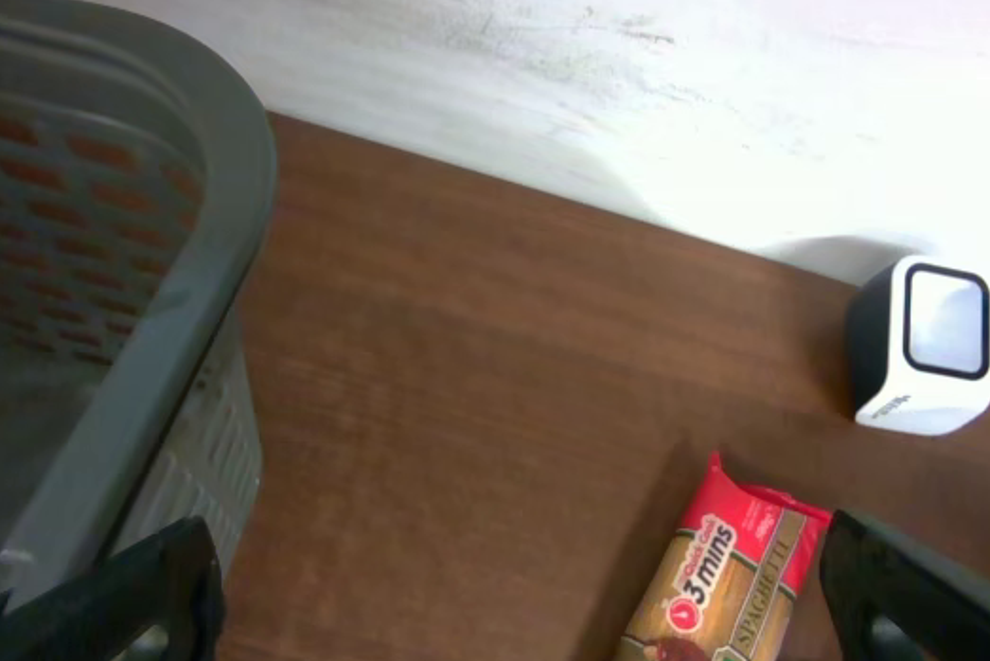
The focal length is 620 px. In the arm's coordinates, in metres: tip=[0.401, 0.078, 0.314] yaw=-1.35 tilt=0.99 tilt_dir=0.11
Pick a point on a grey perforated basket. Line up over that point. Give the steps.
Grey perforated basket: at (95, 142)
Going straight down, the gripper lands at: (429, 650)
Offset right in the picture ≈ -0.148 m
Offset up in the picture ≈ 0.154 m
Picture right, in the arm's axes = (cos(yaw), sin(yaw)) = (cos(-1.35), sin(-1.35)) = (0.219, -0.976)
Picture up, in the arm's axes = (-sin(yaw), cos(yaw)) = (0.976, 0.219)
Move = offset right × picture right + offset up × picture up = -0.148 × (0.219, -0.976) + 0.154 × (0.976, 0.219) = (0.118, 0.178) m
Goal = tip + move = (0.401, 0.078) + (0.118, 0.178) = (0.519, 0.256) m
Distance to move = √(0.118² + 0.178²) = 0.214 m
Lined up before the move (within 0.02 m)? 0.214 ≥ 0.02, so no
